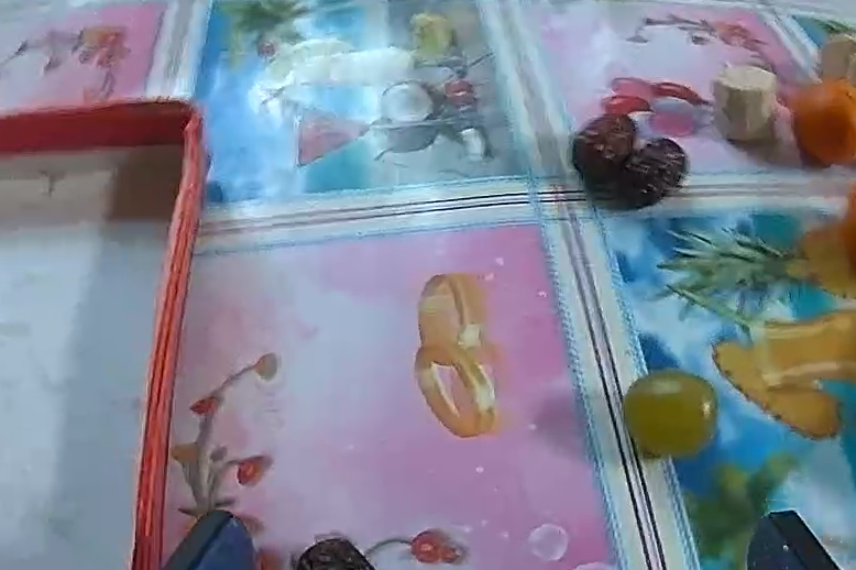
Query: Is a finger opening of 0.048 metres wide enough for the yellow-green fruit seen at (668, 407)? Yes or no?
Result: yes
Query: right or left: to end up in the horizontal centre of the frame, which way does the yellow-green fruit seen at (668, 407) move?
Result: left
